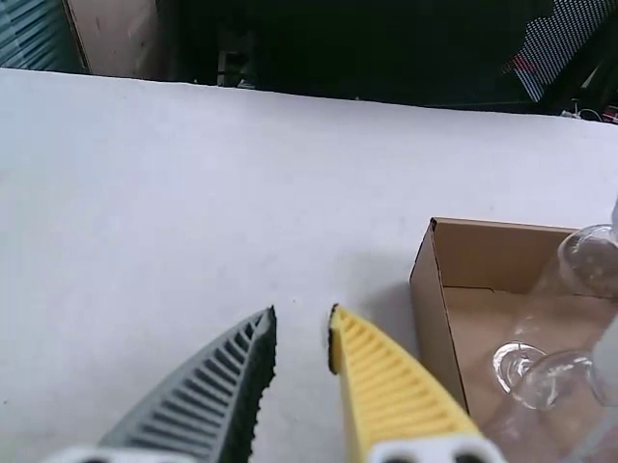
Tell me the distance between the spot at pixel x=445, y=16 and the spot at pixel x=468, y=320. Report lengths in centimeters.

39.3 cm

For the spot at pixel x=313, y=427 and the spot at pixel x=215, y=100, whose distance to the camera is larger?

the spot at pixel x=215, y=100

what's the real distance the spot at pixel x=334, y=274 to the spot at pixel x=550, y=98
Report lengths in centimeters.

54.2 cm

Which is closer: the spot at pixel x=459, y=178, the spot at pixel x=468, y=320?

the spot at pixel x=468, y=320

Distance from the spot at pixel x=215, y=100 to the spot at pixel x=313, y=427, in centimeters?

32.0 cm

